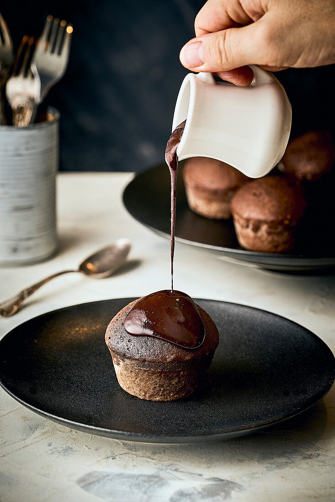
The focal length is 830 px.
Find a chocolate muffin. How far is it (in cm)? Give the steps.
Position in the image: (159, 361)
Opposite edges: (111, 354), (209, 367)
Apparent size = √((209 - 111)² + (367 - 354)²) = 99 px
Real size ≈ 5.8 cm
Depth = focal length × real size / apparent size = 830 × 5.8 / 99 = 48.6 cm
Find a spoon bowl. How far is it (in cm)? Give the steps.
Position in the image: (106, 260)
Opposite edges: (83, 273), (130, 245)
Apparent size = √((130 - 83)² + (273 - 245)²) = 55 px
Real size ≈ 4.6 cm
Depth = focal length × real size / apparent size = 830 × 4.6 / 55 = 69.4 cm
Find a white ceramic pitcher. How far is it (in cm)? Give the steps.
Position in the image: (234, 121)
Opposite edges: (175, 108), (289, 133)
Apparent size = √((289 - 175)² + (133 - 108)²) = 117 px
Real size ≈ 7.1 cm
Depth = focal length × real size / apparent size = 830 × 7.1 / 117 = 50.4 cm
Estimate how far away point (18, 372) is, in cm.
49.7
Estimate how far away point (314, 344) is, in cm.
52.9
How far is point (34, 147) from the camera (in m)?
0.669
